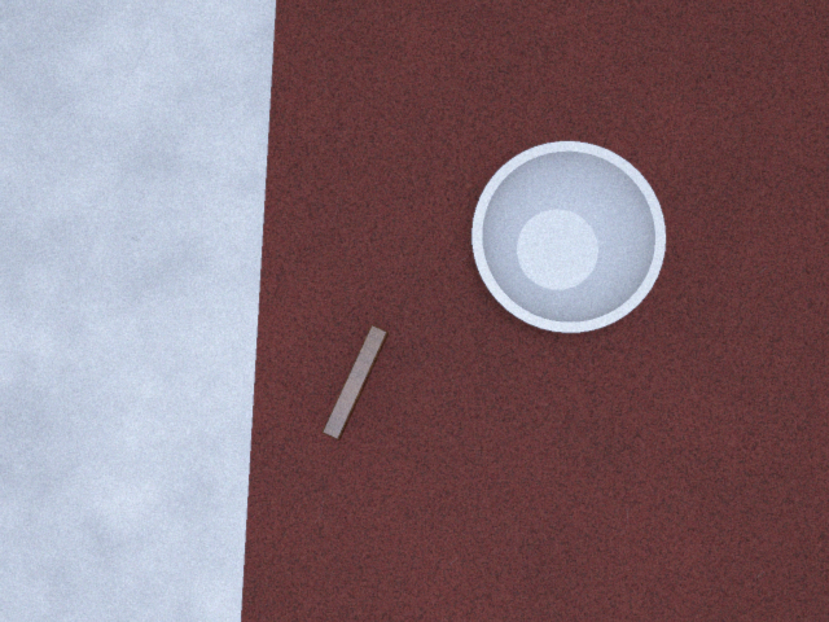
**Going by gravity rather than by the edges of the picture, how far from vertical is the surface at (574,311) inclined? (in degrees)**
27

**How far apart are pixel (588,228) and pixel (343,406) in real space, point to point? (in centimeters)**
16

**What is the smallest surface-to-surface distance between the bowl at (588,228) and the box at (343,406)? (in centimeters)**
6

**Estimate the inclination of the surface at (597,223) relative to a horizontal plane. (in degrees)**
51

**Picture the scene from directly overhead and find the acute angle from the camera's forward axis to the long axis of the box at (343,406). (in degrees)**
27

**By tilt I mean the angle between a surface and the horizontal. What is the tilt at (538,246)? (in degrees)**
0

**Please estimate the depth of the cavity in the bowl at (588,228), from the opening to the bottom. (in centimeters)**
4

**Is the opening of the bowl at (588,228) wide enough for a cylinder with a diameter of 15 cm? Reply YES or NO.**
NO

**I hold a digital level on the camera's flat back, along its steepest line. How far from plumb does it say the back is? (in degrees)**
84

